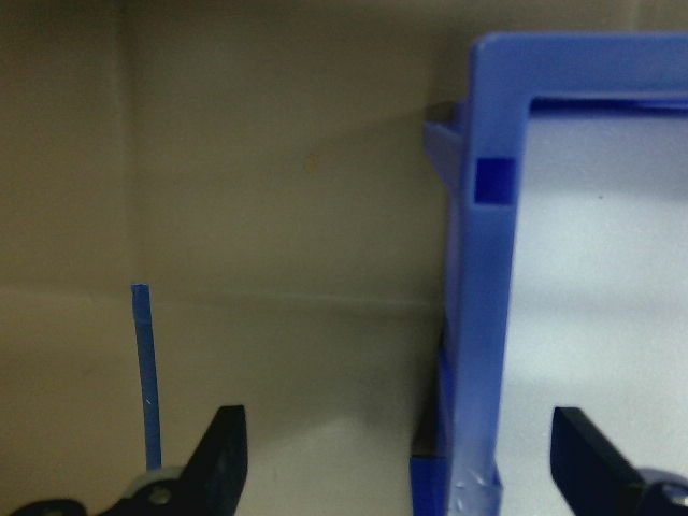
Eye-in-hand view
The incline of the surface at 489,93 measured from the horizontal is 6°.
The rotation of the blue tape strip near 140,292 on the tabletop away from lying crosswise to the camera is 88°.
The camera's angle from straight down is 17°.
